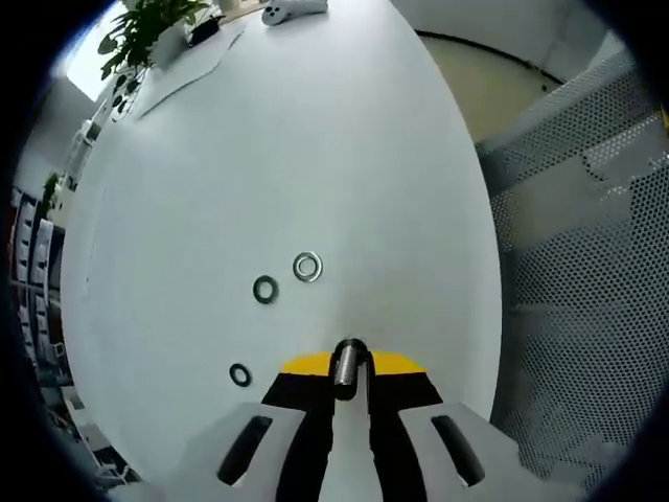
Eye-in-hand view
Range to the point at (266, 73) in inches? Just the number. 7.4
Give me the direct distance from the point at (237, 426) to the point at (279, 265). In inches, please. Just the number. 4.3
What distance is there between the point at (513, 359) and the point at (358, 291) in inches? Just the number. 5.5
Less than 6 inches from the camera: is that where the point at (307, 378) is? Yes
